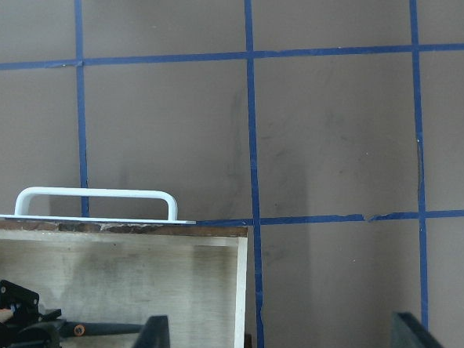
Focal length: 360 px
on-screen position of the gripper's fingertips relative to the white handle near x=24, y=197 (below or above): Below
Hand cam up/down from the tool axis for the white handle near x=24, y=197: Up
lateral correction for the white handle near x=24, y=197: Left
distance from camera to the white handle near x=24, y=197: 14.8 inches
